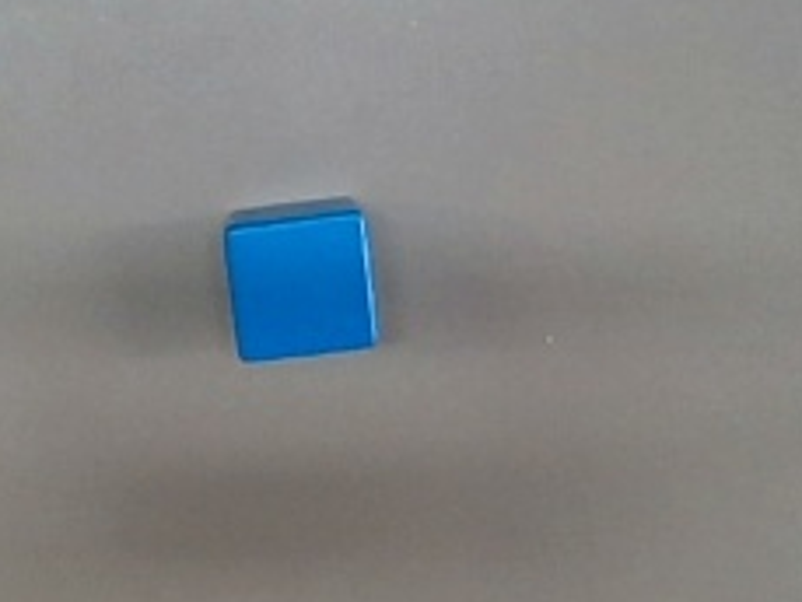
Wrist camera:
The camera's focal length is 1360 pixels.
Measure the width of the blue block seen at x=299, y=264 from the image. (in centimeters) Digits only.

4.9

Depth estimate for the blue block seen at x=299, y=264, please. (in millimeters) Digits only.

479

